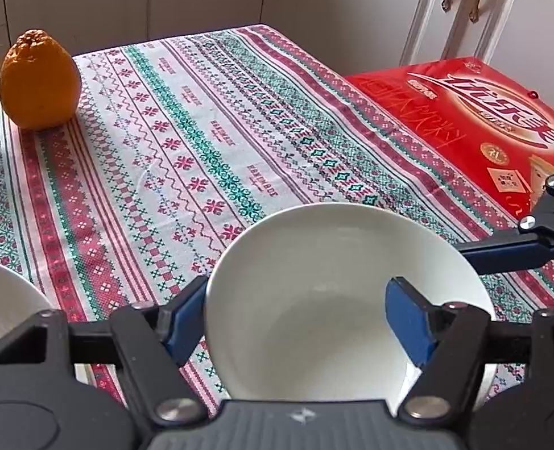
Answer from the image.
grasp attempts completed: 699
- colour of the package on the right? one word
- Red
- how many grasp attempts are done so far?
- 699 grasp attempts have been completed.
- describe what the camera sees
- A dark gripper is over a white bowl on a patterned tablecloth, with an orange fruit at the back left, a red package at the right and part of another white item at the left edge.
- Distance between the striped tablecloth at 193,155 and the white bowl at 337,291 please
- 21.9 cm
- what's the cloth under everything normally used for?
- It's normally used to cover and protect a table.
